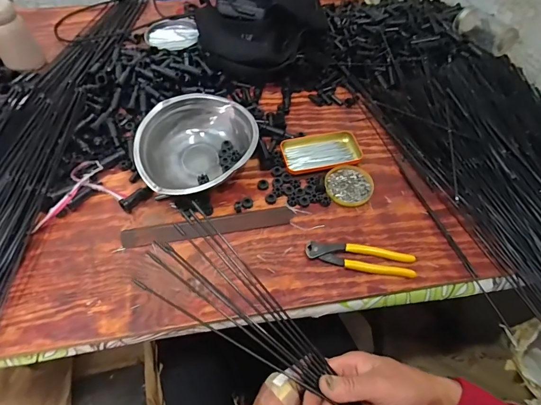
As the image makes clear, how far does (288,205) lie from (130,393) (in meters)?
0.932

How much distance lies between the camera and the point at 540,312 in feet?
1.892

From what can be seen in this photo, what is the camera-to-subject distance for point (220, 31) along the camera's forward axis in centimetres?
78.5

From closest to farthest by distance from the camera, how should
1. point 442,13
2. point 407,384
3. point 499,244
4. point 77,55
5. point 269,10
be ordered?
1. point 407,384
2. point 499,244
3. point 269,10
4. point 77,55
5. point 442,13

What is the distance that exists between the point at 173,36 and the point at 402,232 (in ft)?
2.488

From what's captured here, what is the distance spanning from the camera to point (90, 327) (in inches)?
19.46

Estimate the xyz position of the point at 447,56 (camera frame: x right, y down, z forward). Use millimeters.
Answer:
(402, -332, 814)

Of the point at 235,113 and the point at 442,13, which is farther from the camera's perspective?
the point at 442,13

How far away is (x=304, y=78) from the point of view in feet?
2.614

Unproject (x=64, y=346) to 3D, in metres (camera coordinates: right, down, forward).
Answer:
(-0.276, 0.193, 0.481)

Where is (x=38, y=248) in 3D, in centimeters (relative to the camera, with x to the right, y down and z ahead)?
(-36.3, 7.1, 56.2)

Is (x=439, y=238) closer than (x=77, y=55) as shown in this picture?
Yes

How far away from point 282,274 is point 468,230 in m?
0.326

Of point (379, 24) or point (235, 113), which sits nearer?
point (235, 113)

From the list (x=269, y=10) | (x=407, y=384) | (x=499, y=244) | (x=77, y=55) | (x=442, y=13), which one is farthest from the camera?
(x=442, y=13)

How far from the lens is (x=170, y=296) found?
1.724ft

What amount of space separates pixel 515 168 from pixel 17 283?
833 millimetres

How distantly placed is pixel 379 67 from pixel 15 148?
73.7 centimetres

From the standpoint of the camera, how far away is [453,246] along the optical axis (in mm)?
584

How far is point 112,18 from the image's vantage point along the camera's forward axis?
0.970 meters

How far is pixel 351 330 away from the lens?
4.123 ft

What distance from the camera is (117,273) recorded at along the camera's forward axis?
540mm

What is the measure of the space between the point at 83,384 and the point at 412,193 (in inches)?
45.82
